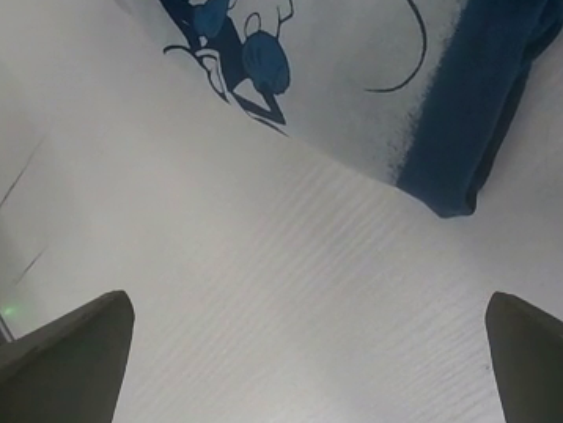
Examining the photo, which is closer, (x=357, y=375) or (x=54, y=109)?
(x=357, y=375)

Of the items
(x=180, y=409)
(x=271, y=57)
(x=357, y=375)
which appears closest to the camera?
(x=271, y=57)

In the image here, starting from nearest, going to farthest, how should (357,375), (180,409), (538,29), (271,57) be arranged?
(538,29) < (271,57) < (357,375) < (180,409)

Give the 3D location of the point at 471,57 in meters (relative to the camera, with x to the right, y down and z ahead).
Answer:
(0.051, -0.042, 0.165)

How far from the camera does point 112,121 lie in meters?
0.307

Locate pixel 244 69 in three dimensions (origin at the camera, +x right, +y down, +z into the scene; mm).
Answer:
(-13, -50, 219)

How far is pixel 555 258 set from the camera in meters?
0.207

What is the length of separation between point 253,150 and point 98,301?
0.141m

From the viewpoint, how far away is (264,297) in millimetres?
269

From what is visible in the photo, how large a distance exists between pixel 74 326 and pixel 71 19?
240 mm

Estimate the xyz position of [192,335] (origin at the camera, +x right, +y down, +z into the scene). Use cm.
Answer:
(-4.3, 5.9, 29.2)

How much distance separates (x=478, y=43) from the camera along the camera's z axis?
0.163 metres

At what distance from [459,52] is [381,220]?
0.287 ft

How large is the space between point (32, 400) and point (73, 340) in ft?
0.060

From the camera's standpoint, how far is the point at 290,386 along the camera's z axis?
0.873 feet

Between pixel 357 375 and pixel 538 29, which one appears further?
pixel 357 375

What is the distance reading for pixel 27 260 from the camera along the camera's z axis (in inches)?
13.77

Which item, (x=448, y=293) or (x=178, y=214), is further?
(x=178, y=214)

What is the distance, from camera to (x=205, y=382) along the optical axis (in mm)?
291

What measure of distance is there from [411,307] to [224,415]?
0.111 meters

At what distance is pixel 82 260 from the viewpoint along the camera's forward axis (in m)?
0.327

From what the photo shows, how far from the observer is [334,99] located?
7.71 inches

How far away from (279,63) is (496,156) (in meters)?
0.083
